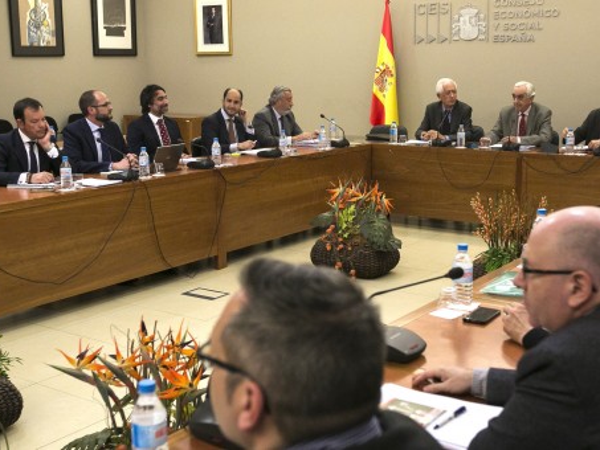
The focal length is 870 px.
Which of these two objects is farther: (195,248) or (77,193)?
(195,248)

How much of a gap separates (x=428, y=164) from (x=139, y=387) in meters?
6.00

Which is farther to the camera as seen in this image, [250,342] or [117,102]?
[117,102]

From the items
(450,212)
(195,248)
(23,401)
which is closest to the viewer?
(23,401)

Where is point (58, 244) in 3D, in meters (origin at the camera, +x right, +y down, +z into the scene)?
(-1.40, 0.11, 5.10)

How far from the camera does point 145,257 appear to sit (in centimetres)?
569

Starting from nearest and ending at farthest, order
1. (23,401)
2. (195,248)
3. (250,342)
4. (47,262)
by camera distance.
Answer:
(250,342) → (23,401) → (47,262) → (195,248)

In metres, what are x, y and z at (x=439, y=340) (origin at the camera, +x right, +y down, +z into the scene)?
(0.40, 0.34, 2.51)

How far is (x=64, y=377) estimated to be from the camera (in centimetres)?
421

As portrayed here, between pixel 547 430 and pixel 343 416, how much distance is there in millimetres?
553

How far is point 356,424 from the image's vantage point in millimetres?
1122

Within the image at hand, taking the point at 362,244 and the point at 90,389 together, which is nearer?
the point at 90,389

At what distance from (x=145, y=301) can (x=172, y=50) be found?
6.25 m

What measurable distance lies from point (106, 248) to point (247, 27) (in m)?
5.64

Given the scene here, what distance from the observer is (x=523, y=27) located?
8.47 meters

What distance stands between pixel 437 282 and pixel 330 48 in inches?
181

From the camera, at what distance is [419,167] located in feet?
24.8

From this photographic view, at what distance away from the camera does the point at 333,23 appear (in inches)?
383

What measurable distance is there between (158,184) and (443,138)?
2.86 meters

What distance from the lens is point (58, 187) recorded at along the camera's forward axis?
528cm

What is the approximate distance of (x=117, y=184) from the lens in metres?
5.46

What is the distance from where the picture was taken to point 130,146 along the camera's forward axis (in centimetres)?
698

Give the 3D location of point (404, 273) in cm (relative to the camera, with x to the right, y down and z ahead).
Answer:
(74, 34, 612)
